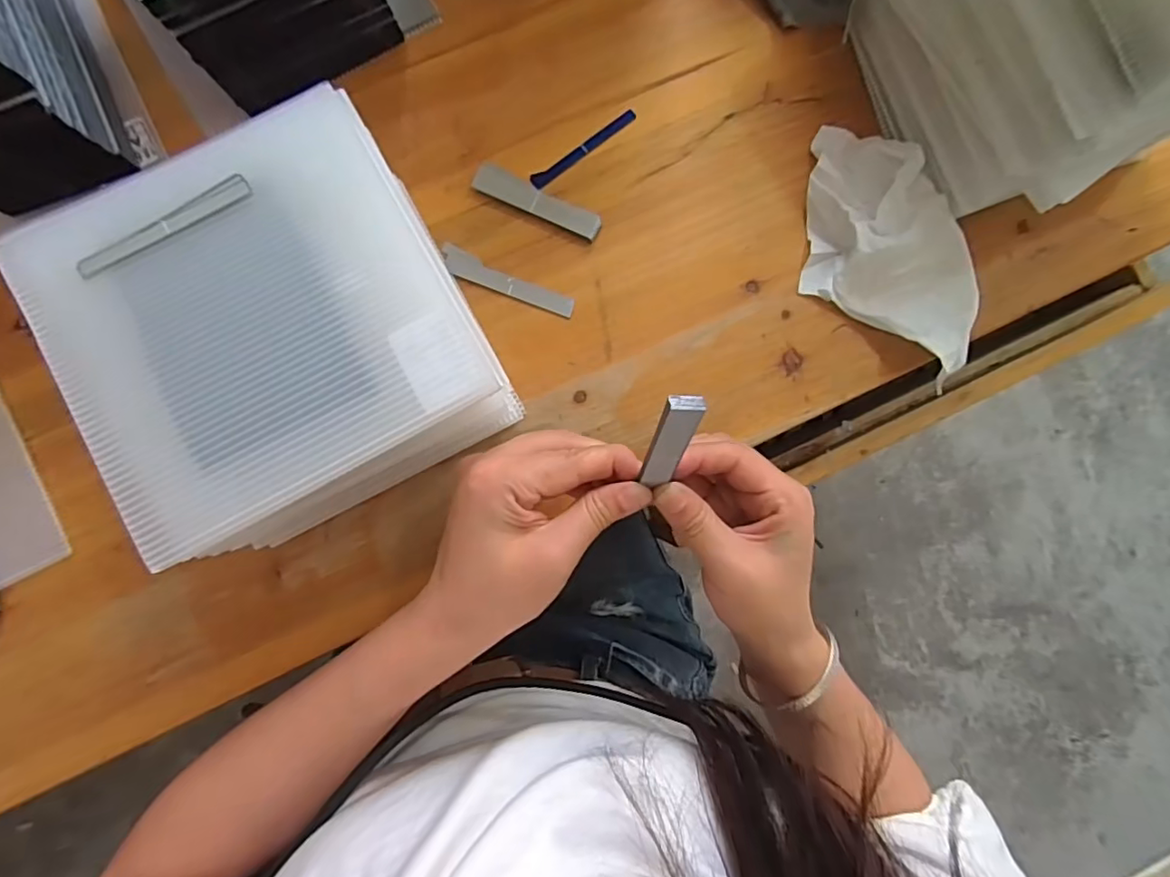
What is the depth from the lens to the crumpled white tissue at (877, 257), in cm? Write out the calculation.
Edge pixels: (824, 126), (939, 388)
Physical span parallel to the image plane ≈ 17.6 cm
Apparent span = √((939 − 824)² + (388 − 126)²) = 286 px
Focal length ≈ 590 px
Depth = focal length × physical span / apparent span = 590 × 17.6 / 286 = 36.3 cm
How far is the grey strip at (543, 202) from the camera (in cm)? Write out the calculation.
Edge pixels: (475, 173), (599, 229)
Physical span parallel to the image plane ≈ 8.3 cm
Apparent span = √((599 − 475)² + (229 − 173)²) = 136 px
Depth = focal length × physical span / apparent span = 590 × 8.3 / 136 = 36.0 cm
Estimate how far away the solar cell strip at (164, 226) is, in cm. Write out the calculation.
Edge pixels: (81, 275), (247, 182)
Physical span parallel to the image plane ≈ 8.2 cm
Apparent span = √((247 − 81)² + (275 − 182)²) = 190 px
Depth = focal length × physical span / apparent span = 590 × 8.2 / 190 = 25.5 cm
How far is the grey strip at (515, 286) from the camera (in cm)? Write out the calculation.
Edge pixels: (441, 255), (572, 315)
Physical span parallel to the image plane ≈ 8.7 cm
Apparent span = √((572 − 441)² + (315 − 255)²) = 144 px
Depth = focal length × physical span / apparent span = 590 × 8.7 / 144 = 35.6 cm
